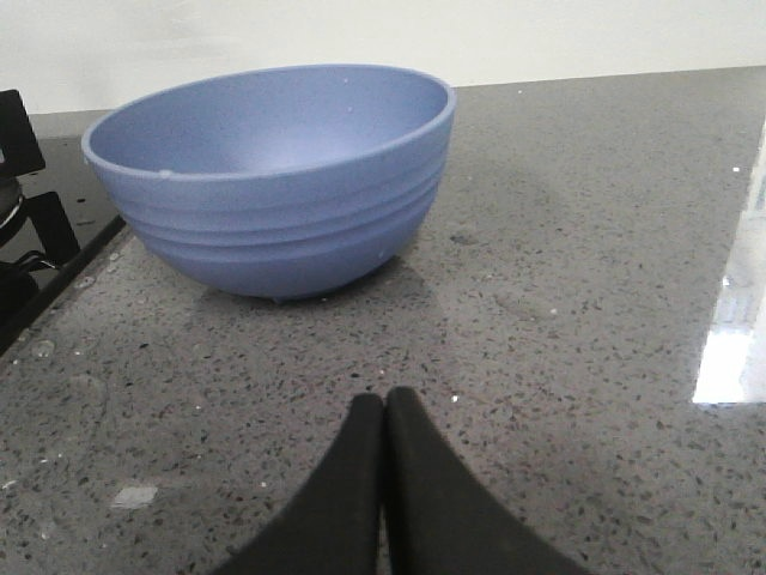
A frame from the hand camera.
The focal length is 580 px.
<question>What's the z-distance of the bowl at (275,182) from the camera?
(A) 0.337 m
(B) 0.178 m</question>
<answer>B</answer>
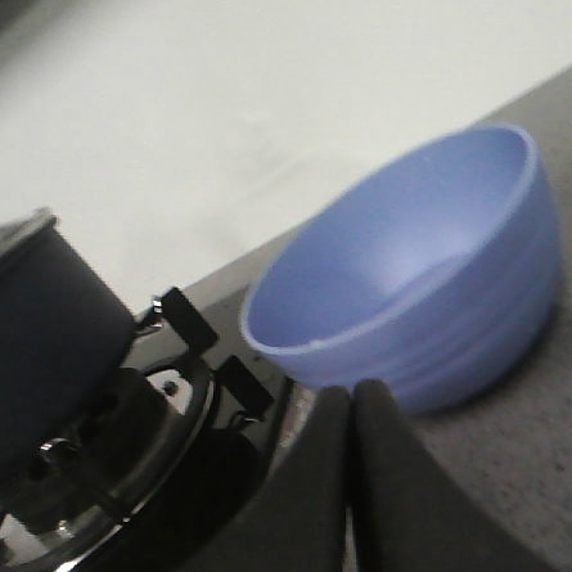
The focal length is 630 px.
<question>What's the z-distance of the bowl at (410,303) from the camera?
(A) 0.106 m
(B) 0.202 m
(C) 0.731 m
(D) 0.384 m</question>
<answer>B</answer>
